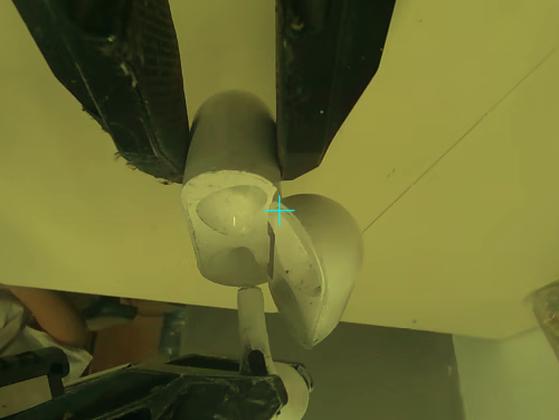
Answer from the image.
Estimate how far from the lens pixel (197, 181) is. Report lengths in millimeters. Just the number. 83
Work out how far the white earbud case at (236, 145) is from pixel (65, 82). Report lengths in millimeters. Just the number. 31
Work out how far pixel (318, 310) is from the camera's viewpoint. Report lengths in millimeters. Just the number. 91
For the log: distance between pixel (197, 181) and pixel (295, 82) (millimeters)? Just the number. 29
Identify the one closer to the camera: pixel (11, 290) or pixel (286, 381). pixel (286, 381)
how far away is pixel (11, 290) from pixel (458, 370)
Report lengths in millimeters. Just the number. 885
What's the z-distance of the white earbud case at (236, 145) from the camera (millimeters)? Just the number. 83
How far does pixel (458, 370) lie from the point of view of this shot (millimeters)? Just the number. 824
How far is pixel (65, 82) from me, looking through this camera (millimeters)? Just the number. 64
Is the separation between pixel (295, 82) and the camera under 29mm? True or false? False
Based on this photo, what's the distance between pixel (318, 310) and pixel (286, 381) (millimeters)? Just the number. 15
